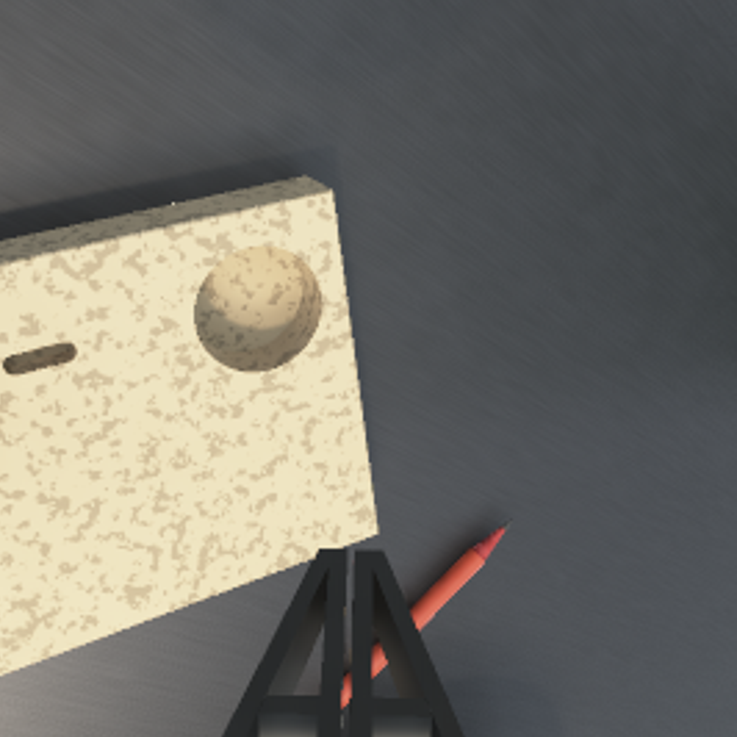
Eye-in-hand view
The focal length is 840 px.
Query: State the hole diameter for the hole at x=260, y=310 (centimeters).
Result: 3
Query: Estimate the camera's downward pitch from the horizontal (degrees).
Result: 57
